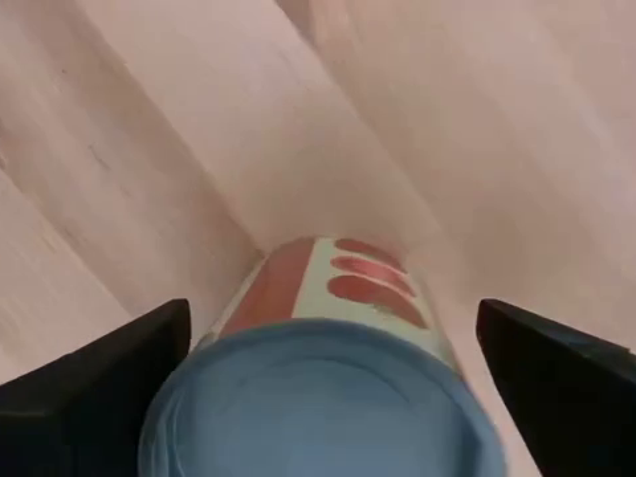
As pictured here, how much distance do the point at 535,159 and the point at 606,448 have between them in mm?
69

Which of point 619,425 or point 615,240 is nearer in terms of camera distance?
point 619,425

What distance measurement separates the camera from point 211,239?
0.122 metres

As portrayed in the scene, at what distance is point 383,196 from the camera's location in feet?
0.382

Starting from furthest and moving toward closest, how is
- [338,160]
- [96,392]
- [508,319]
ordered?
[338,160]
[508,319]
[96,392]

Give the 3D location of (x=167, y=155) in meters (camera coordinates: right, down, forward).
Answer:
(-0.042, -0.023, 0.117)

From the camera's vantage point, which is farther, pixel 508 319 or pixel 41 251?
pixel 41 251

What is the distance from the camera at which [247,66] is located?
11.1 centimetres

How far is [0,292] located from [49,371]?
8.8 centimetres

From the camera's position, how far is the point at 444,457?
7.8 cm

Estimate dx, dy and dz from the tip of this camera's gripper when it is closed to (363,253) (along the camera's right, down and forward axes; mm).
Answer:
(6, -15, 0)

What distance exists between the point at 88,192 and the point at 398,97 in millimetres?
91

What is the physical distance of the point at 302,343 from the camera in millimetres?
73

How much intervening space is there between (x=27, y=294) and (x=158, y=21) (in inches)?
3.63

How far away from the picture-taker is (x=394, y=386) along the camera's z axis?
0.074 m

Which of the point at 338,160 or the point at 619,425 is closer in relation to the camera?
the point at 619,425

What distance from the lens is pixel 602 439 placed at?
0.233ft

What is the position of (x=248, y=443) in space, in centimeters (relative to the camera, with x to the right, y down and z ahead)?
(-1.3, 3.8, 7.9)

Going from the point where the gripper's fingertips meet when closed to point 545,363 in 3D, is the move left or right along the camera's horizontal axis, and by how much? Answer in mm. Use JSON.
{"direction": "right", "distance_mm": 38}

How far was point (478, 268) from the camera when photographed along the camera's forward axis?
0.119 metres

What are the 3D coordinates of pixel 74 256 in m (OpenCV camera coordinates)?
(-0.074, 0.005, 0.127)

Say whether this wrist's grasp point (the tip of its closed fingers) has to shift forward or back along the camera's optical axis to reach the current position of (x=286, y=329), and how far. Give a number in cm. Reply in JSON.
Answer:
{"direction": "back", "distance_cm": 3.8}

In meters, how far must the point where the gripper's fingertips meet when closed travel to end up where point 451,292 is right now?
0.034

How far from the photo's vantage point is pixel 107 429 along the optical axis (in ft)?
0.220

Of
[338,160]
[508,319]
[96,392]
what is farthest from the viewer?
[338,160]

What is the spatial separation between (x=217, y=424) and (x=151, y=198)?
70 millimetres

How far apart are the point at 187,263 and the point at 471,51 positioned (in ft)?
0.310
